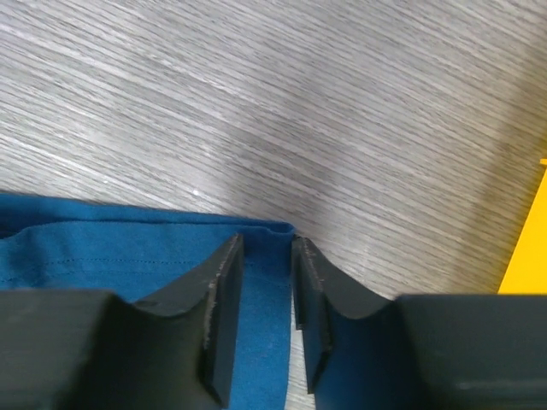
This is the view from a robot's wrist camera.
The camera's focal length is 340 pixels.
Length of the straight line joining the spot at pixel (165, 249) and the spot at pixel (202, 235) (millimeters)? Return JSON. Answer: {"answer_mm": 18}
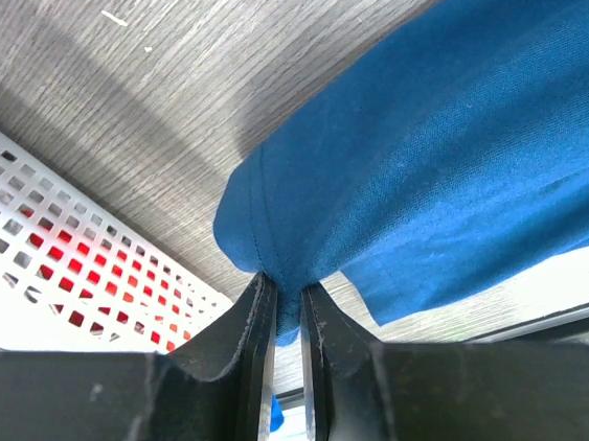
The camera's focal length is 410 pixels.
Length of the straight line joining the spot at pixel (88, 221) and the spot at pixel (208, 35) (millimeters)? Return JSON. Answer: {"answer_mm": 120}
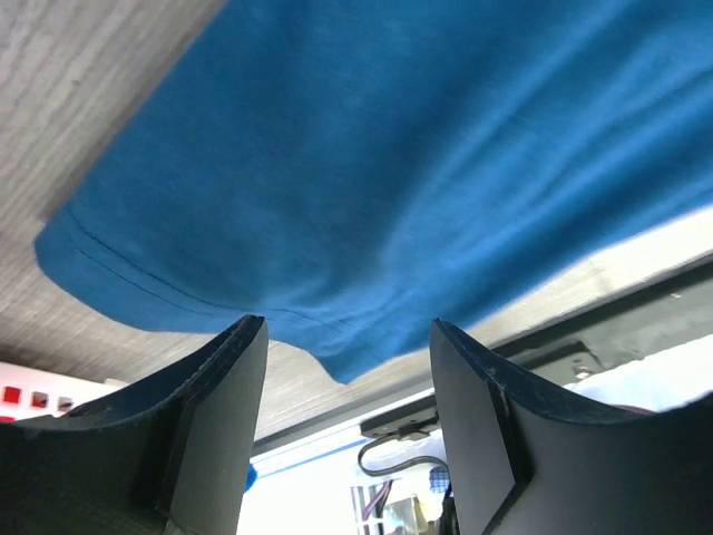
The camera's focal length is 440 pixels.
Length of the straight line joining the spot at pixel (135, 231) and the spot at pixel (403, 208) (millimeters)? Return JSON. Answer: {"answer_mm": 84}
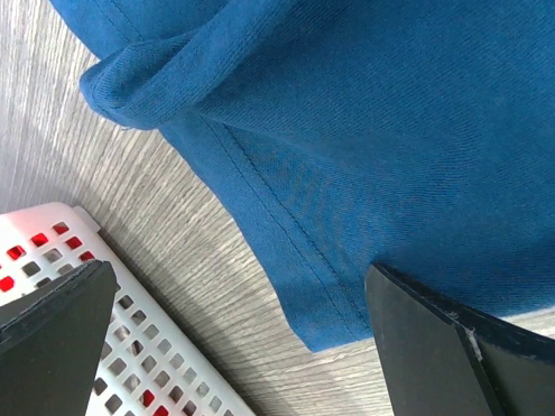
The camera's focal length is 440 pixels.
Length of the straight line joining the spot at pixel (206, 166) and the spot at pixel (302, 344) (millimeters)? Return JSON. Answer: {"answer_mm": 96}
